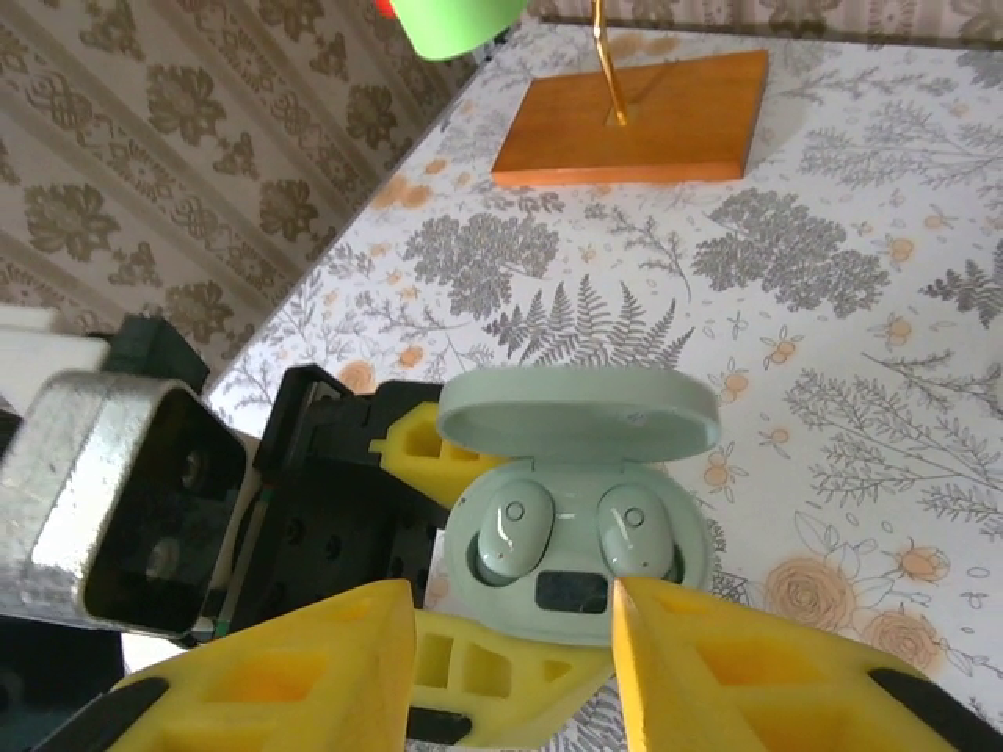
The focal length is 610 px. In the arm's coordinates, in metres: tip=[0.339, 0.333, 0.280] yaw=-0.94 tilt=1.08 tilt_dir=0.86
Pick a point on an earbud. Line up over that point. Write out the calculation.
Earbud: at (517, 525)
Where the gripper would land: (589, 650)
Error right in the image ~ -0.010 m
Error up in the image ~ 0.025 m
Image right, in the arm's axes = (cos(yaw), sin(yaw)) = (cos(-0.94), sin(-0.94)) = (0.590, -0.808)
Image up, in the arm's axes = (-sin(yaw), cos(yaw)) = (0.808, 0.590)
Move = error right * image right + error up * image up = -0.010 * (0.590, -0.808) + 0.025 * (0.808, 0.590) = (0.014, 0.023) m
Target = tip + move = (0.339, 0.333) + (0.014, 0.023) = (0.353, 0.356) m
Distance to move = sqrt(0.014**2 + 0.023**2) = 0.027 m
Already lined up (within 0.02 m)? 0.027 >= 0.02, so no
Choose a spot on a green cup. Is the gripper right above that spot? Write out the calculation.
Green cup: at (444, 30)
Where the gripper would land: (589, 650)
Error right in the image ~ -0.060 m
Error up in the image ~ 0.331 m
Image right, in the arm's axes = (cos(yaw), sin(yaw)) = (cos(-0.94), sin(-0.94)) = (0.590, -0.808)
Image up, in the arm's axes = (-sin(yaw), cos(yaw)) = (0.808, 0.590)
Move = error right * image right + error up * image up = -0.060 * (0.590, -0.808) + 0.331 * (0.808, 0.590) = (0.232, 0.244) m
Target = tip + move = (0.339, 0.333) + (0.232, 0.244) = (0.571, 0.577) m
Distance to move = sqrt(0.232**2 + 0.244**2) = 0.337 m
Lined up (within 0.02 m)? 0.337 >= 0.02, so no
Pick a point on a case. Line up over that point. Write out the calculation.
Case: at (580, 431)
Where the gripper would land: (589, 650)
Error right in the image ~ 0.008 m
Error up in the image ~ 0.039 m
Image right, in the arm's axes = (cos(yaw), sin(yaw)) = (cos(-0.94), sin(-0.94)) = (0.590, -0.808)
Image up, in the arm's axes = (-sin(yaw), cos(yaw)) = (0.808, 0.590)
Move = error right * image right + error up * image up = 0.008 * (0.590, -0.808) + 0.039 * (0.808, 0.590) = (0.036, 0.017) m
Target = tip + move = (0.339, 0.333) + (0.036, 0.017) = (0.375, 0.350) m
Distance to move = sqrt(0.036**2 + 0.017**2) = 0.040 m
Already lined up (within 0.02 m)? 0.040 >= 0.02, so no
